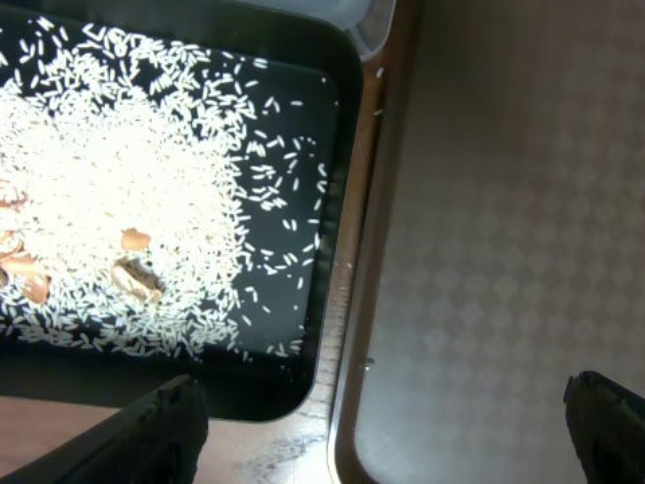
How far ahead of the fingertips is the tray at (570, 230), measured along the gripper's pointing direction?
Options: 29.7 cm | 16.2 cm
16.2 cm

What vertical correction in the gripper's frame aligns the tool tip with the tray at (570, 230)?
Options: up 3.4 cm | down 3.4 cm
down 3.4 cm

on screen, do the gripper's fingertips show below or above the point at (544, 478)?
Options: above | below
above

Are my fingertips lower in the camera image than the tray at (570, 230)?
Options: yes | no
yes

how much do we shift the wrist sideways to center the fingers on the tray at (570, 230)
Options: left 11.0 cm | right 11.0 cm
right 11.0 cm

